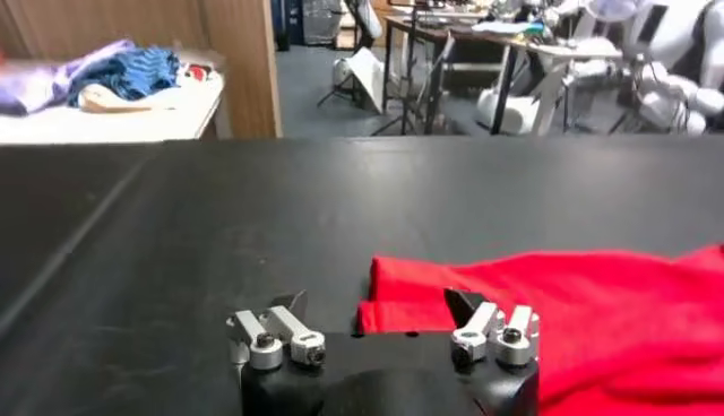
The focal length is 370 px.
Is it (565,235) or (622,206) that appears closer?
(565,235)

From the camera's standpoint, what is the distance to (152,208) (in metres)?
0.414

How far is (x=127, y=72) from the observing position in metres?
0.713

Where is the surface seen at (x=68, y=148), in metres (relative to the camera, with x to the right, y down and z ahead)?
(-0.426, -0.087, 0.532)

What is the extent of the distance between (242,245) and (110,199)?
189 millimetres

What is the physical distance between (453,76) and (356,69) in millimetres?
1292

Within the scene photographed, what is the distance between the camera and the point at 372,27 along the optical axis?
141.91 inches

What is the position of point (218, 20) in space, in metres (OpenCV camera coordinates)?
(-0.431, -0.562, 1.103)

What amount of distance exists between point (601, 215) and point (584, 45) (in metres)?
1.457

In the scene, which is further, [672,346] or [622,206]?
[622,206]

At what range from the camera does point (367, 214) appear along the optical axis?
1.386ft

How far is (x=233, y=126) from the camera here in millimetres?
1146

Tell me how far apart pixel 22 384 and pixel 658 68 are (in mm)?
2010

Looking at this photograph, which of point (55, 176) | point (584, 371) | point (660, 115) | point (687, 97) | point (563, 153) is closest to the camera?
point (584, 371)

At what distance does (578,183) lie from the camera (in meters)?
0.512

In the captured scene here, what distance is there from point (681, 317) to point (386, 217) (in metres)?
0.269

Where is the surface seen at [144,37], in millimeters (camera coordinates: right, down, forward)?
(-690, -540, 1162)

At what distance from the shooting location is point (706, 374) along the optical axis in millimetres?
240

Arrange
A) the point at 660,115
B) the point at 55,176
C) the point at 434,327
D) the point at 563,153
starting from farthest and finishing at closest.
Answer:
the point at 660,115 > the point at 563,153 > the point at 55,176 > the point at 434,327

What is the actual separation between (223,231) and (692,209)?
57.2cm

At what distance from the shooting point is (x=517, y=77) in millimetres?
3046

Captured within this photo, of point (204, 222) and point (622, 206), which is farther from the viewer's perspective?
point (622, 206)

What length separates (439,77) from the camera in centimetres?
221.5
